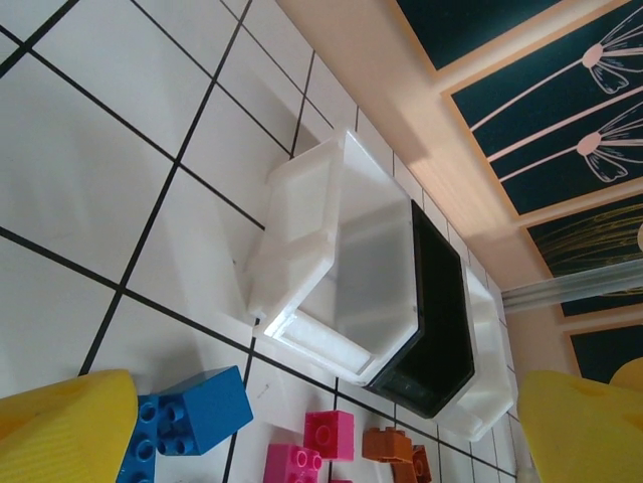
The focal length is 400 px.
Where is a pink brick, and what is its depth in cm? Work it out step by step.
Position in the image: (330, 435)
Edge pixels: (303, 435), (354, 435)
Size in the image = 354 - 303 = 51 px
Physical size ≈ 3.7 cm
Depth = focal length · physical size / size in the image = 400 · 3.7 / 51 = 29.0 cm
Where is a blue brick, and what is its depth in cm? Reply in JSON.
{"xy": [186, 418], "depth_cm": 19.3}
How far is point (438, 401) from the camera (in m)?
0.391
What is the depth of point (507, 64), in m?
0.509
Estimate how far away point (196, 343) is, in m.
0.243
